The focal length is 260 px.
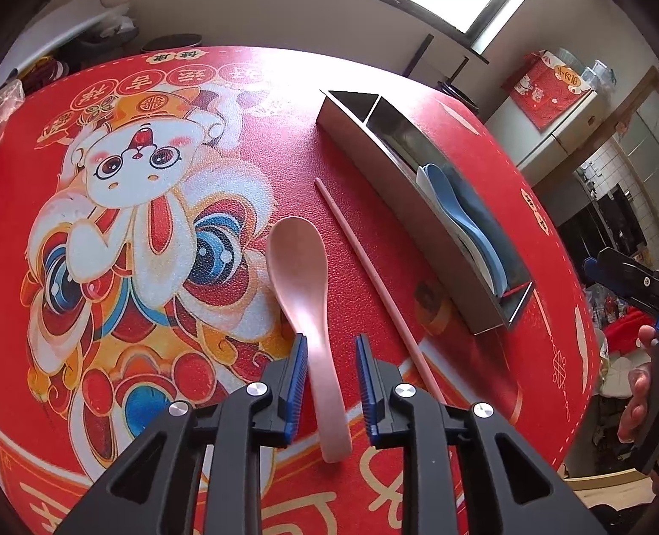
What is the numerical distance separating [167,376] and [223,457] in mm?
89

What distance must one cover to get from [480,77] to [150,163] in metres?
1.938

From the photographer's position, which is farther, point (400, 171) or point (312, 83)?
point (312, 83)

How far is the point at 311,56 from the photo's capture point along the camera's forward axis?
36.4 cm

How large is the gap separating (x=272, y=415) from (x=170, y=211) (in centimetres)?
14.9

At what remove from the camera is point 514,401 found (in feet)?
0.597

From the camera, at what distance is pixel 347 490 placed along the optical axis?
0.113 metres

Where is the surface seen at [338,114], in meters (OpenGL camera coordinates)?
(0.008, 0.148, -0.223)

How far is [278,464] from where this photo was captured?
11.0 centimetres

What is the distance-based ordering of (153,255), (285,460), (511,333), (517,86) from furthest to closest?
(517,86) > (511,333) > (153,255) > (285,460)

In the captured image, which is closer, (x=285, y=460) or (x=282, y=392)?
(x=282, y=392)

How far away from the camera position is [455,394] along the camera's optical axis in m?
0.165

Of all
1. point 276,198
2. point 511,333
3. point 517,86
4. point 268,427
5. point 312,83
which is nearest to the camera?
point 268,427

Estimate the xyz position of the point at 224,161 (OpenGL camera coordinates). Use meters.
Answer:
(-0.084, 0.086, -0.187)

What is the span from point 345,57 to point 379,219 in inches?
48.83

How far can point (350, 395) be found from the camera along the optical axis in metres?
0.142

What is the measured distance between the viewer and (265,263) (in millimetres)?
162

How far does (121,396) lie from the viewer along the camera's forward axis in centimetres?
9.5

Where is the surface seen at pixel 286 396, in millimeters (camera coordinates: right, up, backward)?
(-14, -41, -76)

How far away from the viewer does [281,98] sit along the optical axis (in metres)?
0.258

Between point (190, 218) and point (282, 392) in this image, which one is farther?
point (190, 218)

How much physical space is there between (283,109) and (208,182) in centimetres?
13.8

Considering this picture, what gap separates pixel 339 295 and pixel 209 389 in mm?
99
